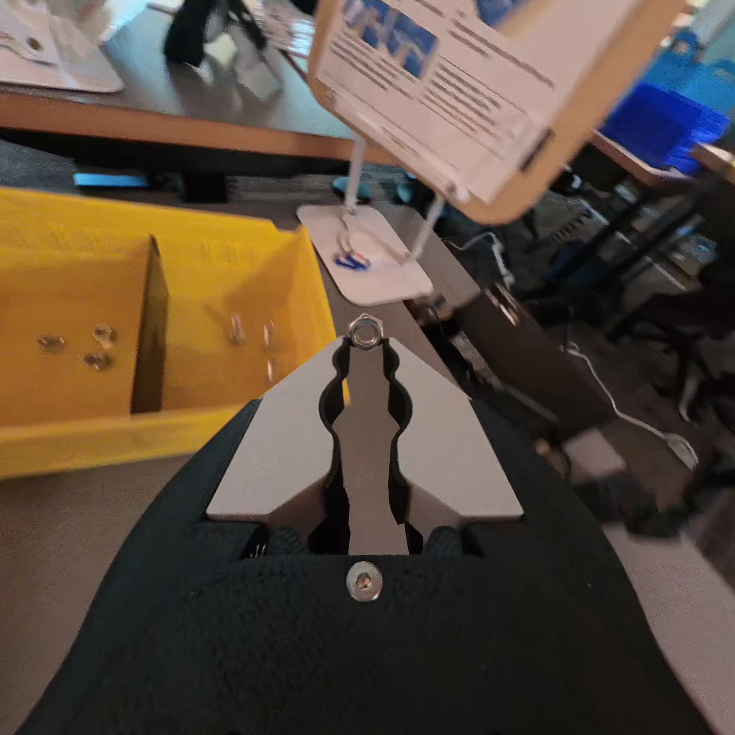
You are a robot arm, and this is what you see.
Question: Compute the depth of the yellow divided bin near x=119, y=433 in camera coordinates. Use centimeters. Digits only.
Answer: 18.8

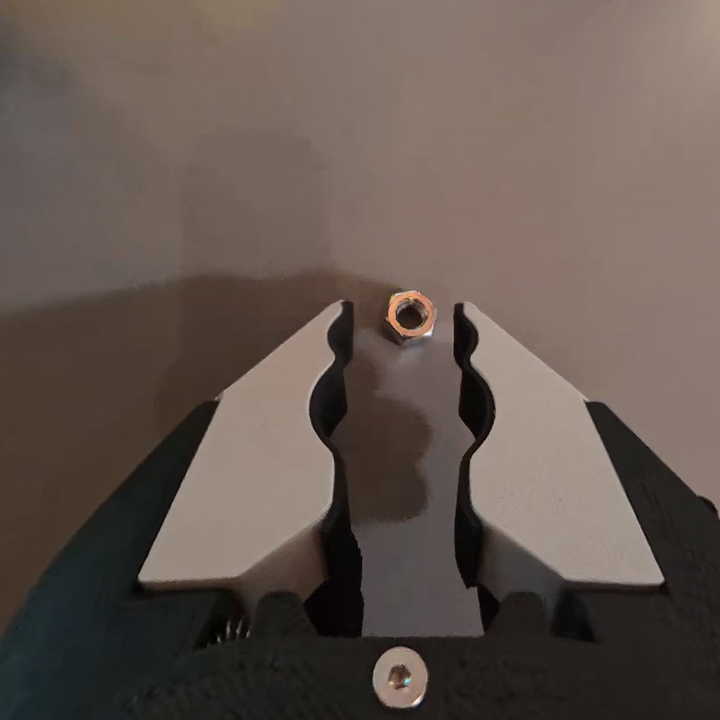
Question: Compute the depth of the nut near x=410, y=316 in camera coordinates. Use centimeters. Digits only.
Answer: 16.3

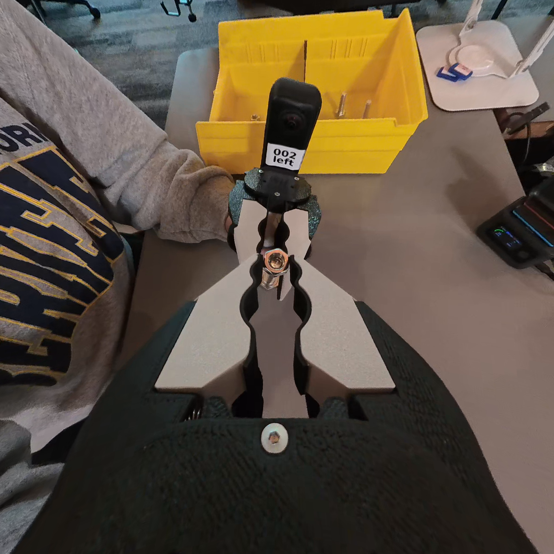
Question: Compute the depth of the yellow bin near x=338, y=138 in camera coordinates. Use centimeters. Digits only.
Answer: 30.5

